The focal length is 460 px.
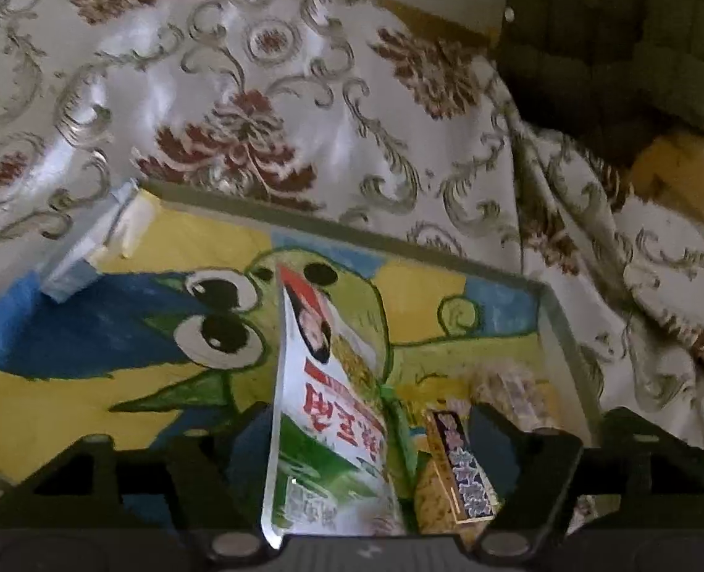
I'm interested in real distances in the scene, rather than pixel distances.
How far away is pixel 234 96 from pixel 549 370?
0.372 m

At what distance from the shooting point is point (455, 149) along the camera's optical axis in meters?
0.494

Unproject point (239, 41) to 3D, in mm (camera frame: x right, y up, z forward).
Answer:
(-120, 258, 426)

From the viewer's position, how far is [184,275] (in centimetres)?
29.9

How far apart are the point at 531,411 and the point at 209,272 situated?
0.226 m

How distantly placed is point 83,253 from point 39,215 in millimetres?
60

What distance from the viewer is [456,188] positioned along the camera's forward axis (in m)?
0.471

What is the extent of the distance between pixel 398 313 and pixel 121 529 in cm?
27.7

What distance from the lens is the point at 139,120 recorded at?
1.156 ft

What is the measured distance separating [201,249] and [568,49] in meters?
0.621

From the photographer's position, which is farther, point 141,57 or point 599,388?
point 141,57

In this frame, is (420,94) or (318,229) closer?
(318,229)

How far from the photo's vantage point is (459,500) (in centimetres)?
20.3

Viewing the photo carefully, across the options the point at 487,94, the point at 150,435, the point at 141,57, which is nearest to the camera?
the point at 150,435

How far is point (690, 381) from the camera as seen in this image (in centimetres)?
29.0

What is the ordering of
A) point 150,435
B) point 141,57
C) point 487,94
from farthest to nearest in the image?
1. point 487,94
2. point 141,57
3. point 150,435

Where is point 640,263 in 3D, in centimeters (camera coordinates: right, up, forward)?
(29.7, 2.5, 40.5)

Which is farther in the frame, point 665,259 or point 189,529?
point 665,259

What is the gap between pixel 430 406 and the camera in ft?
0.847

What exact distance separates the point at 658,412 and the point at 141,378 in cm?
34.6

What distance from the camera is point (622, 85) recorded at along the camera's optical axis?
51.6 cm

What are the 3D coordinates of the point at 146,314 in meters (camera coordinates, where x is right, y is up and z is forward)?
(-0.128, -0.017, 0.263)

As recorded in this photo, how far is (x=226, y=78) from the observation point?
40.9 centimetres
